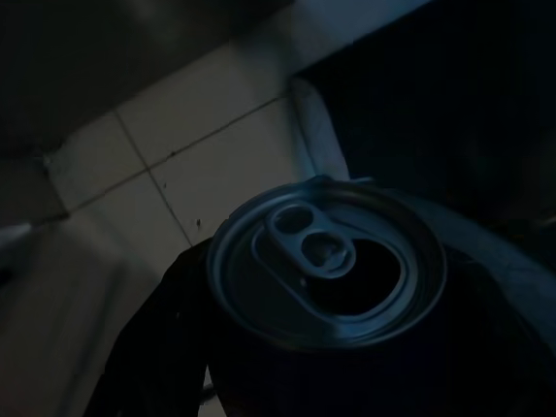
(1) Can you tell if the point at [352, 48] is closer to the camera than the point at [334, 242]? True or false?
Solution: False.
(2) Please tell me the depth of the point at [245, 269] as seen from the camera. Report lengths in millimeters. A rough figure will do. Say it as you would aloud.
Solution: Seventy-nine millimetres.
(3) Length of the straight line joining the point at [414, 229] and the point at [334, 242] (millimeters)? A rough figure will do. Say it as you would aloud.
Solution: Seventeen millimetres.
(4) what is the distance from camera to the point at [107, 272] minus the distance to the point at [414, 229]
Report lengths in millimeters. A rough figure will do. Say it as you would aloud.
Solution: Five hundred three millimetres.
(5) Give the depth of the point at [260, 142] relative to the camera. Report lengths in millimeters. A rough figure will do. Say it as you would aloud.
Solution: Five hundred twenty-two millimetres.
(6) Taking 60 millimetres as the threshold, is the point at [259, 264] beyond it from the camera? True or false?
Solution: True.
